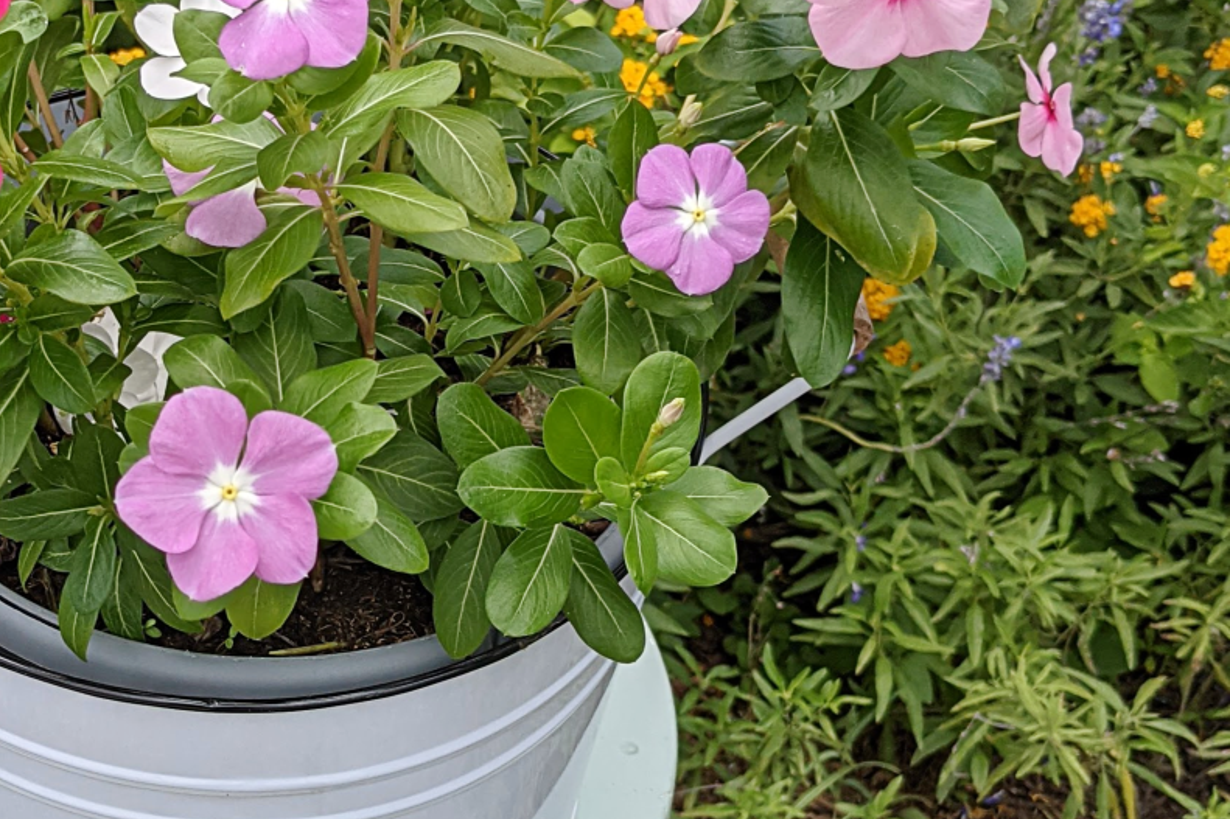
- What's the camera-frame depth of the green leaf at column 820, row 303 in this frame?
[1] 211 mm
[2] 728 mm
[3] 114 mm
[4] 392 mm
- [2] 728 mm
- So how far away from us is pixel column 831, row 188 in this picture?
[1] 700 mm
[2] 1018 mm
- [1] 700 mm
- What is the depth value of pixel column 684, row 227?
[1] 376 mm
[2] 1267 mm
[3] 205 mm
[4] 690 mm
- [4] 690 mm
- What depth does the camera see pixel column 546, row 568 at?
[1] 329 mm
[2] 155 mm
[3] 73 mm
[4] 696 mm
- [4] 696 mm
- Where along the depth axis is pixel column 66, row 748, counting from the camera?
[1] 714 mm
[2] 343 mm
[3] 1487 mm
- [1] 714 mm
